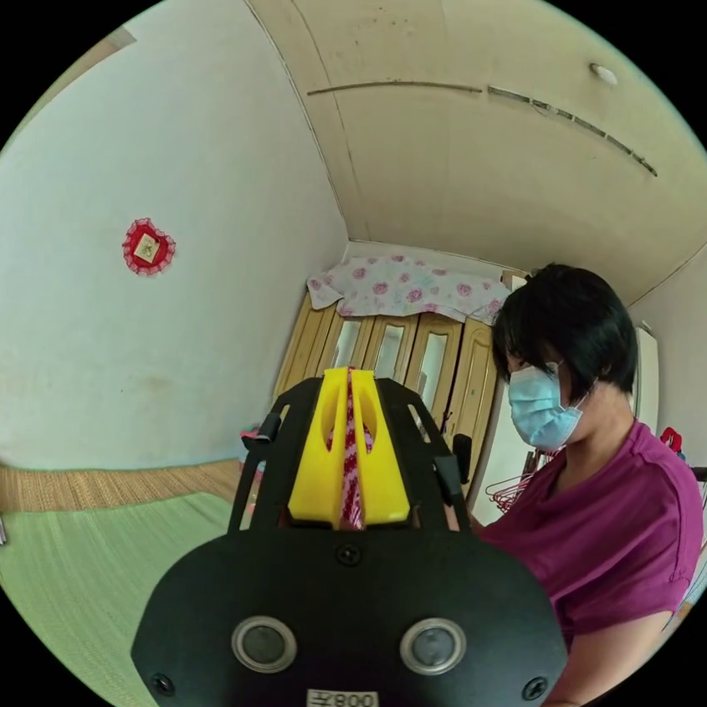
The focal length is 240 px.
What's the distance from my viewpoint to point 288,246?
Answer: 2.50 m
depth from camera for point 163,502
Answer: 1.01 m
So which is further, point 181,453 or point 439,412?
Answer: point 439,412
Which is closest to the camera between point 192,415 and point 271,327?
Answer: point 192,415
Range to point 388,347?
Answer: 2.87 m
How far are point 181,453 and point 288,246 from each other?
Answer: 2.40 m
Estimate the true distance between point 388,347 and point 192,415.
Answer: 2.25 m
